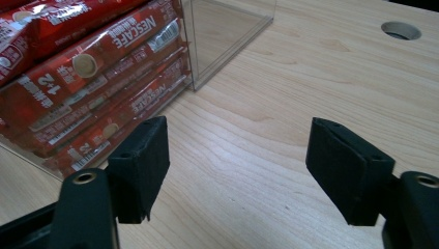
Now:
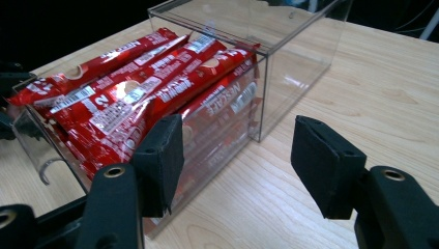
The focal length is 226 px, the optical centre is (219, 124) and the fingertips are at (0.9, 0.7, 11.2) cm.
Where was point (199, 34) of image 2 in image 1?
out of view
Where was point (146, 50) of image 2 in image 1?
out of view
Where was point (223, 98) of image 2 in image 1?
[133, 30]
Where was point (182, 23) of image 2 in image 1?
out of view
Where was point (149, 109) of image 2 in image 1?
[31, 29]
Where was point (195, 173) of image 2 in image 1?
[115, 116]
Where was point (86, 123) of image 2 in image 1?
out of view
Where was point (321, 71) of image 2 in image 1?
[263, 25]
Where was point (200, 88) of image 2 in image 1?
[102, 17]
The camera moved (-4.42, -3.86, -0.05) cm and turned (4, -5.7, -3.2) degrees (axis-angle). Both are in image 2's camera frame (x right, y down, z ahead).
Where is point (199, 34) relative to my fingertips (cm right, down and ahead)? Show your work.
Same point in image 1: out of view, so can't triangulate
Depth by eye ~ 21.0 cm
Right of the camera = (x - centre x) * depth / focal length = (199 - 219) * 21.0 / 226 = -1.9 cm
Down from the camera = (y - centre y) * depth / focal length = (34 - 124) * 21.0 / 226 = -8.4 cm
Offset = (right, down, depth) - fingertips = (-1.9, -8.4, 21.0) - (0.9, 0.7, 11.2) = (-2.8, -9.1, 9.8) cm
If I closed now, would that point be between the fingertips? no
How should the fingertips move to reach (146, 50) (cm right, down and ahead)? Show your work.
Same point in image 1: out of view, so can't triangulate
Depth by eye ~ 21.2 cm
Right of the camera = (x - centre x) * depth / focal length = (146 - 219) * 21.2 / 226 = -6.8 cm
Down from the camera = (y - centre y) * depth / focal length = (50 - 124) * 21.2 / 226 = -6.9 cm
Offset = (right, down, depth) - fingertips = (-6.8, -6.9, 21.2) - (0.9, 0.7, 11.2) = (-7.7, -7.6, 10.0) cm
If I closed now, would that point be between the fingertips? no
